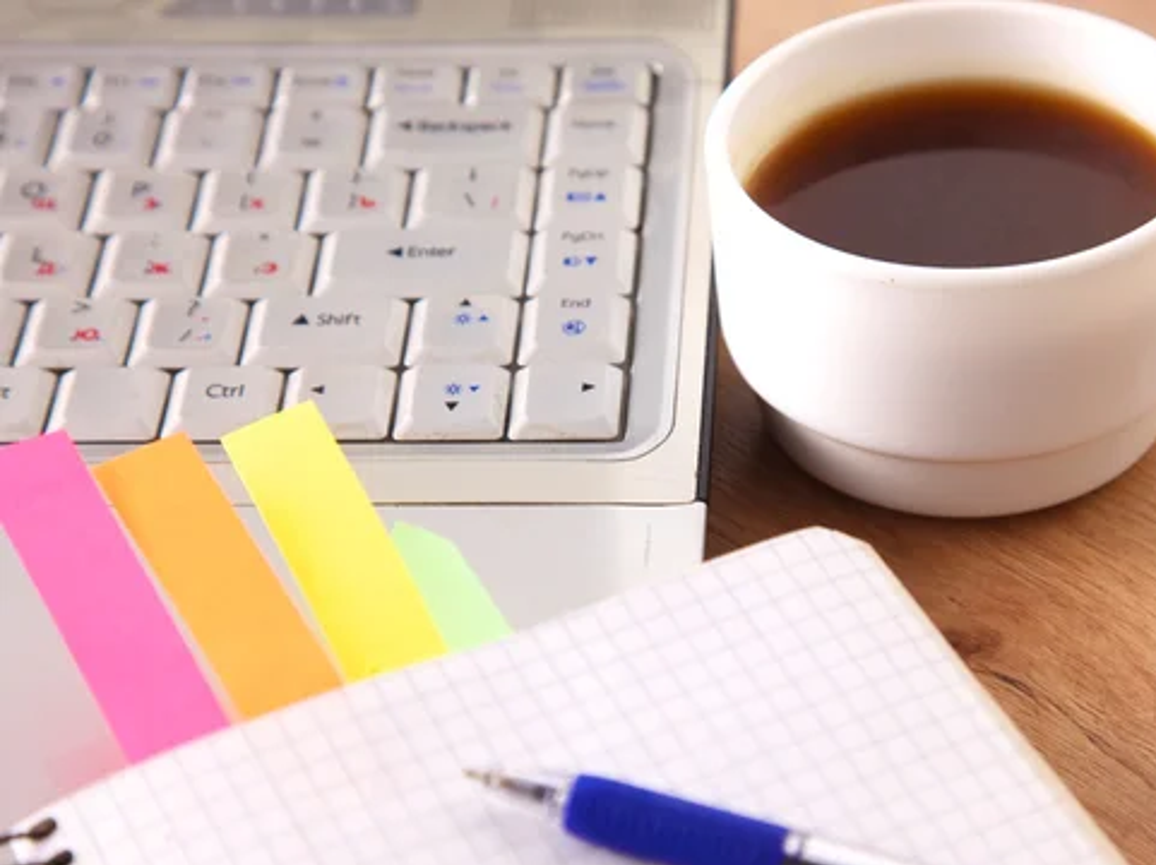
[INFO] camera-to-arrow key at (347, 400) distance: 0.46m
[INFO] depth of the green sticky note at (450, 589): 0.41m
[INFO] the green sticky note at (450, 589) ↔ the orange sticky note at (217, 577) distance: 0.03m
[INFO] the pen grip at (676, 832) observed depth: 0.35m
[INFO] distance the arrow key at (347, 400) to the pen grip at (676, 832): 0.13m
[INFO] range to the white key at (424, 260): 0.49m
